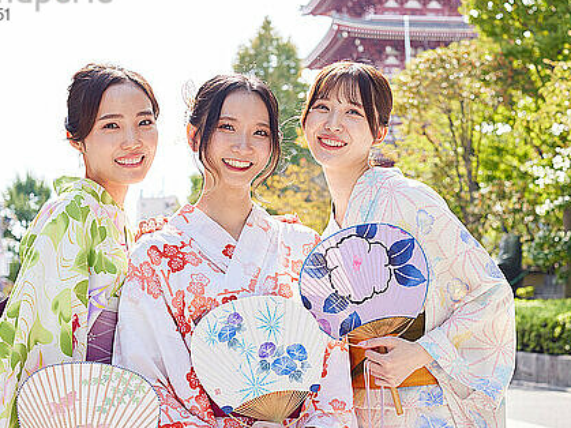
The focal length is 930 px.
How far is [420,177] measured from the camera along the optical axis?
19.2 metres

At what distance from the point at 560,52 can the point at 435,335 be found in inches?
611

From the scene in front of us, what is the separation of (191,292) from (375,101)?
87 cm

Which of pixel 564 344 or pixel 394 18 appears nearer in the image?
pixel 564 344

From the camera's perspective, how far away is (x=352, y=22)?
110 ft

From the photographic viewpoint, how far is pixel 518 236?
17.0m

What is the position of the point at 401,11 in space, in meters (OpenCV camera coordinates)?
(4.34, -7.58, 34.70)

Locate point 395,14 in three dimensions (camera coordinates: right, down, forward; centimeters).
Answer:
(413, -746, 3462)

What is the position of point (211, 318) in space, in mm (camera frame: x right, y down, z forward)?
(-174, 247, 2204)

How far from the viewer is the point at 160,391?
225 cm

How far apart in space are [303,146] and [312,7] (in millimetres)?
35135

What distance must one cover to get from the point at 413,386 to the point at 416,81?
1631cm

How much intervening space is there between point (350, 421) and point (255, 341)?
15.5 inches

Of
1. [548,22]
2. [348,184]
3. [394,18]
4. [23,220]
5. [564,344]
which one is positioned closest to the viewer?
[348,184]

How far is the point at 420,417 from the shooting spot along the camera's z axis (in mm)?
2591

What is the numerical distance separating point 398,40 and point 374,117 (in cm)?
3217

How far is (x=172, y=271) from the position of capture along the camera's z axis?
236cm

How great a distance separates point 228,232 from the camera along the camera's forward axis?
2477 mm

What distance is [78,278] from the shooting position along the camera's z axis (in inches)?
97.6

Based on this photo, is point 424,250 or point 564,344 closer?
point 424,250

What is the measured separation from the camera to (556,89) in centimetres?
1322

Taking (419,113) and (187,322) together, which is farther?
(419,113)

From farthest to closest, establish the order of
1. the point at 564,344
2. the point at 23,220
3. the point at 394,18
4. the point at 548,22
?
the point at 23,220 > the point at 394,18 > the point at 548,22 > the point at 564,344
